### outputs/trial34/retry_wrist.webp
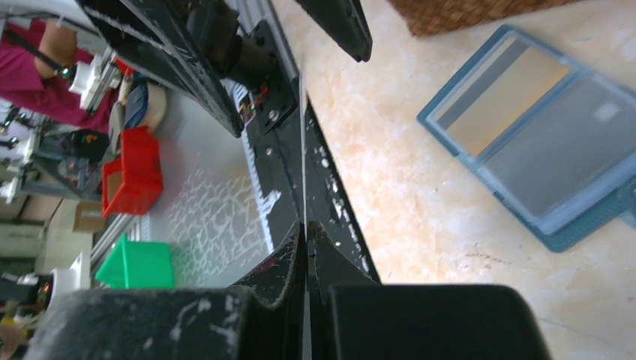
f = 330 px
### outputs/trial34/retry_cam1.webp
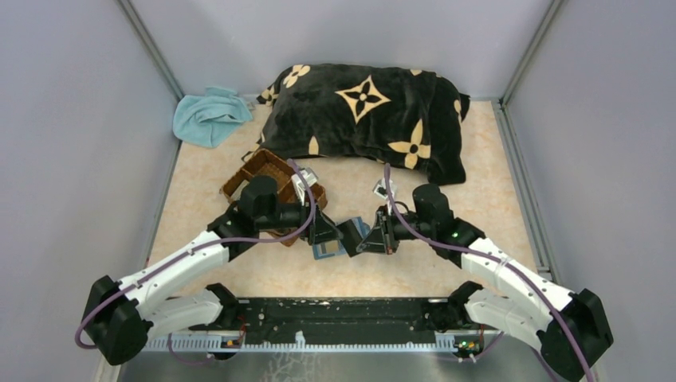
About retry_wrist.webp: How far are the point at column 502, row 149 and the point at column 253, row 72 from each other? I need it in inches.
Around 13.1in.
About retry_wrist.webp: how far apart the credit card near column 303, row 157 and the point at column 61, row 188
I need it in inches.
Around 155.2in.
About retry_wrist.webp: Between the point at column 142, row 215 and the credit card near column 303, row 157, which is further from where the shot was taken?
The point at column 142, row 215.
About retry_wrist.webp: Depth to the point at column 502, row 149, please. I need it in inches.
Around 9.9in.
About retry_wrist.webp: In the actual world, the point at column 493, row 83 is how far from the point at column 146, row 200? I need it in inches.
Around 25.8in.
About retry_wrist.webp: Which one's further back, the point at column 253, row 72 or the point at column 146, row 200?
The point at column 146, row 200.
